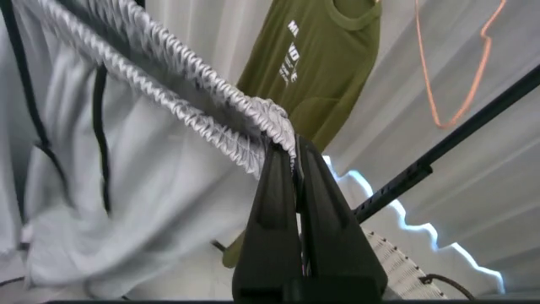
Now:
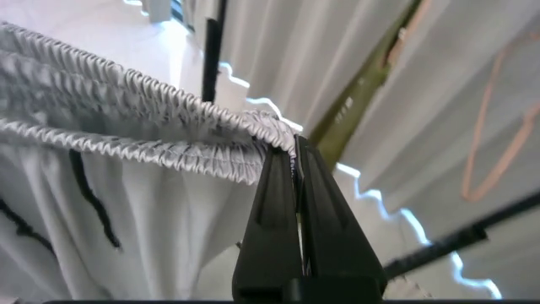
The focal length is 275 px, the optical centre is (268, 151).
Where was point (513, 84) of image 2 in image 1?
[437, 37]
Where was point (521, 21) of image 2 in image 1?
out of view
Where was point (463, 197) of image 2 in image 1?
[402, 150]
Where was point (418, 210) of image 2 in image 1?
[365, 169]
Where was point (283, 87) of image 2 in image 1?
[223, 59]
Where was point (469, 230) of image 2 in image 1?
[417, 167]
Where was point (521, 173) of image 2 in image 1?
[448, 121]
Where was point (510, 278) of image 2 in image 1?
[444, 217]
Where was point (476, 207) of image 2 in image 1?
[413, 158]
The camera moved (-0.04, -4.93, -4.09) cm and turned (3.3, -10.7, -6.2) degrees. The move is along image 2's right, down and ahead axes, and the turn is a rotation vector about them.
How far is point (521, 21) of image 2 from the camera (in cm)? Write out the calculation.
Same point in image 1: out of view, so can't triangulate
Estimated depth ≈ 76.4 cm
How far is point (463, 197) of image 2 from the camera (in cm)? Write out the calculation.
Same point in image 1: (402, 150)
Lens distortion: small
With the camera's turn undone = (402, 150) rotated by (-3.3, 10.7, 6.2) degrees = (472, 186)
Disparity in y = 186 - 197 = -11 px
Pixels from centre = 186 - 151 = 35 px
Depth = (focal length * move down - pixels from centre * move ahead) / disparity = (275 * (-4.93) - 35 * (-4.09)) / (-11) = (-1355.75 - (-143.15)) / (-11) = -1212.6 / (-11) = 110.2 cm
